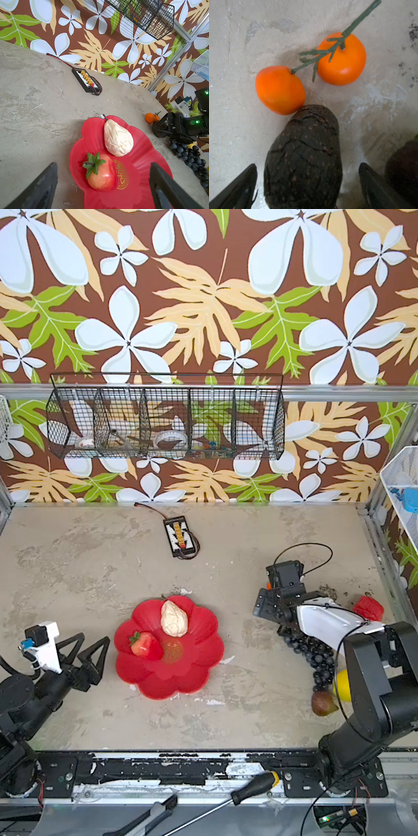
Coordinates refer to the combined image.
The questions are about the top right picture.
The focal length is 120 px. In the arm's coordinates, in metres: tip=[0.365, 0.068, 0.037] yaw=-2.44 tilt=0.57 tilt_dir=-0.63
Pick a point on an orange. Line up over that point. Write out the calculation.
Orange: pixel (280, 89)
Where the gripper would land: (305, 171)
Offset right in the image ≈ -0.016 m
Offset up in the image ≈ 0.060 m
Image right, in the arm's axes = (cos(yaw), sin(yaw)) = (cos(-2.44), sin(-2.44)) = (-0.764, -0.645)
Image up, in the arm's axes = (-sin(yaw), cos(yaw)) = (0.645, -0.764)
Move = offset right * image right + offset up * image up = -0.016 * (-0.764, -0.645) + 0.060 * (0.645, -0.764) = (0.051, -0.036) m
New position = tip + move = (0.365, 0.068) + (0.051, -0.036) = (0.416, 0.032) m
Length of the move = sqrt(0.051^2 + (-0.036)^2) = 0.062 m
Lined up to begin with (within 0.02 m)? 0.062 >= 0.02, so no
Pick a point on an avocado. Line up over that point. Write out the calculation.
Avocado: pixel (303, 155)
Where the gripper would land: (305, 171)
Offset right in the image ≈ 0.003 m
Offset up in the image ≈ 0.021 m
Image right, in the arm's axes = (cos(yaw), sin(yaw)) = (cos(-2.44), sin(-2.44)) = (-0.764, -0.645)
Image up, in the arm's axes = (-sin(yaw), cos(yaw)) = (0.645, -0.764)
Move = offset right * image right + offset up * image up = 0.003 * (-0.764, -0.645) + 0.021 * (0.645, -0.764) = (0.011, -0.018) m
New position = tip + move = (0.365, 0.068) + (0.011, -0.018) = (0.376, 0.050) m
Length of the move = sqrt(0.011^2 + (-0.018)^2) = 0.021 m
Lined up to begin with (within 0.02 m)? 0.021 >= 0.02, so no
